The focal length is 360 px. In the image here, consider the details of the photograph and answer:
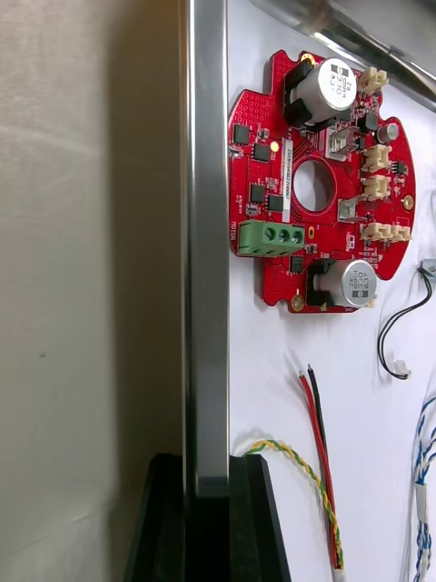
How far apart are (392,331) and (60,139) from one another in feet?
0.613

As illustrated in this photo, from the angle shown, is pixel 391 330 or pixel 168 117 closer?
pixel 168 117

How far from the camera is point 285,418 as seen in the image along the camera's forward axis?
159mm

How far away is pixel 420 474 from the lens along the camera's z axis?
0.218 metres

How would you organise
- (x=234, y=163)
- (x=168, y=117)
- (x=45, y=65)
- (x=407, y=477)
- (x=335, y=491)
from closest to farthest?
(x=45, y=65) → (x=168, y=117) → (x=234, y=163) → (x=335, y=491) → (x=407, y=477)

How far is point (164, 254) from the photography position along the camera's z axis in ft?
0.360

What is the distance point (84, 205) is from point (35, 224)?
0.044 feet

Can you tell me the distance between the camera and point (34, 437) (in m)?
0.090

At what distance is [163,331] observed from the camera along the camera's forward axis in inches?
4.37

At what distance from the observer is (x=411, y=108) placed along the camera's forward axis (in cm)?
19.7

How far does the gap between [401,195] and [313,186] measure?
0.175ft

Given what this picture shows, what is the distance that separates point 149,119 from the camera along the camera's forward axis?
0.103m

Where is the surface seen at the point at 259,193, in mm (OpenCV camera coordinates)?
(18, -36, 134)

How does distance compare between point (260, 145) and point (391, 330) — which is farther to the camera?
point (391, 330)

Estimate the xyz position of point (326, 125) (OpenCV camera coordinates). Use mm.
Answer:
(46, -65, 140)

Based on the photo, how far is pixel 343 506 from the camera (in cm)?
18.2

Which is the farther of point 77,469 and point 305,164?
point 305,164

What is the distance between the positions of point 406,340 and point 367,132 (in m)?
0.118

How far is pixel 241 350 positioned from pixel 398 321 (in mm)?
109

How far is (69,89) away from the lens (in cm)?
9.0

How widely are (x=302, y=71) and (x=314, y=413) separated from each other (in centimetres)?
14.5

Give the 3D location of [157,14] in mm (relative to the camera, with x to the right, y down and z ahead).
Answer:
(-15, -80, 102)

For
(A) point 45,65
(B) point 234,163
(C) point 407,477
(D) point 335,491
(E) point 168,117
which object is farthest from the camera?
(C) point 407,477
